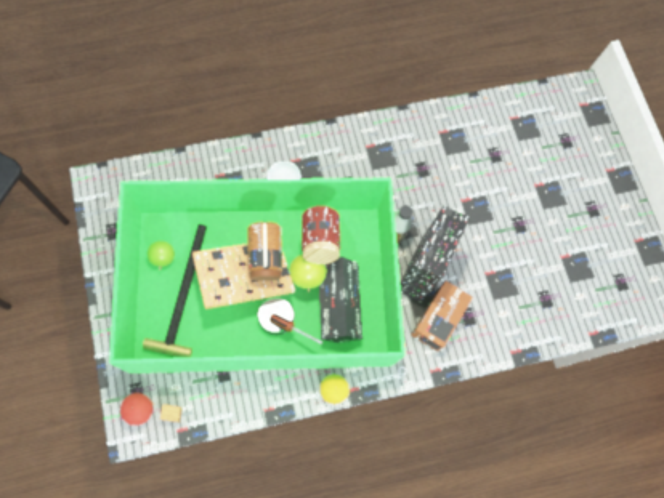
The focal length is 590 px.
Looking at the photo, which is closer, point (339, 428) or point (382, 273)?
point (382, 273)

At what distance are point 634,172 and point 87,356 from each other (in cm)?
185.2

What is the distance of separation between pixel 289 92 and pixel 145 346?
1.504 m

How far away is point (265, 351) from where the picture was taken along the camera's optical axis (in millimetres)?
1362

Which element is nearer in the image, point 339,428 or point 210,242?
point 210,242

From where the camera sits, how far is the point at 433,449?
2.096m

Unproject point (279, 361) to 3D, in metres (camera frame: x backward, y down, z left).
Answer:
(-1.224, 0.235, 0.110)

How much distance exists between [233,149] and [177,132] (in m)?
0.996

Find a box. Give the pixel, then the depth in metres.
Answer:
(433, 253), 1.245 metres

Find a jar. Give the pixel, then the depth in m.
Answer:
(263, 250), 1.257 m

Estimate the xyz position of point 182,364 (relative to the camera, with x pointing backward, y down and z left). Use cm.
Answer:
(-121.5, 24.1, 31.4)

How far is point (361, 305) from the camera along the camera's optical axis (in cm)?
141.5

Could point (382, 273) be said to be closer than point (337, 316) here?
No

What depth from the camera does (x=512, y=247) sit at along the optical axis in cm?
149.5

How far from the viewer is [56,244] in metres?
2.229

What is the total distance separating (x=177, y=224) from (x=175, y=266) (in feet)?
0.351

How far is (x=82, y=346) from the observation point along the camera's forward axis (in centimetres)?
211.4

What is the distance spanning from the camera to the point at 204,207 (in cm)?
143.3

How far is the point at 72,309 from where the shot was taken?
2154 mm
